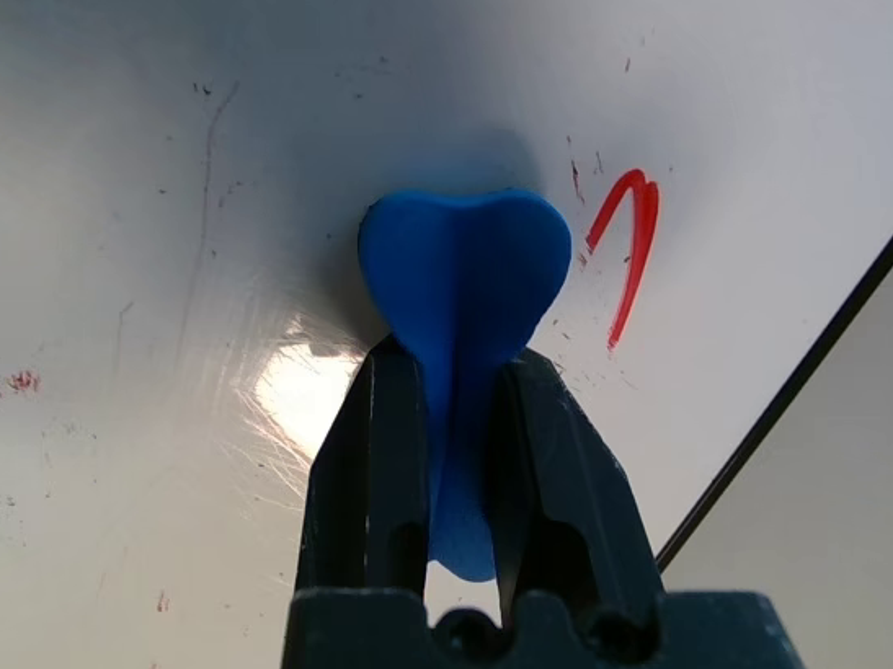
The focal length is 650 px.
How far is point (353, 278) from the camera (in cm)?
12.2
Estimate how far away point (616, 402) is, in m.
0.144
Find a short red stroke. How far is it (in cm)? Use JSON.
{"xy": [642, 243], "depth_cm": 12.6}
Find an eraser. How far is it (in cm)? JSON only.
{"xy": [464, 289], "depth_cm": 10.7}
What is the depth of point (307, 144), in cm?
10.9
